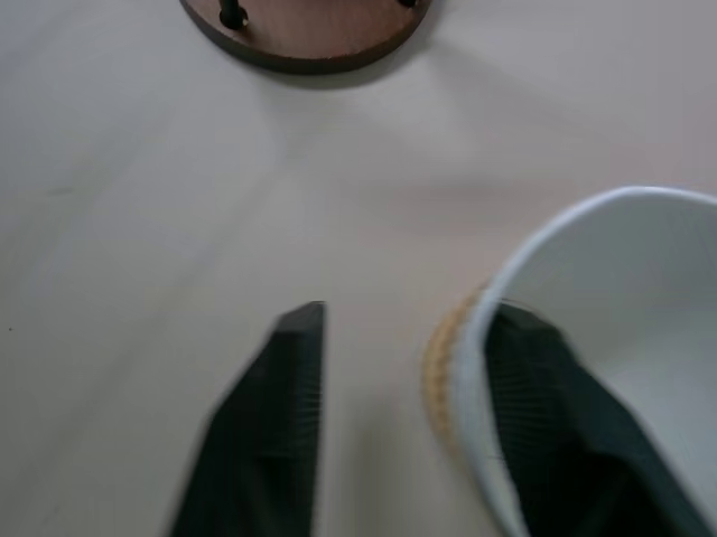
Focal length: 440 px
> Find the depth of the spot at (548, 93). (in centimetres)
17.6 cm
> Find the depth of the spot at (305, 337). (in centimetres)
7.8 cm
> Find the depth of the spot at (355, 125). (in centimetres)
16.6 cm
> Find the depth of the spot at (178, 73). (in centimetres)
16.1 cm
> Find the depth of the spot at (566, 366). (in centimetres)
7.0 cm
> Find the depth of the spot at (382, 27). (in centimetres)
16.8 cm
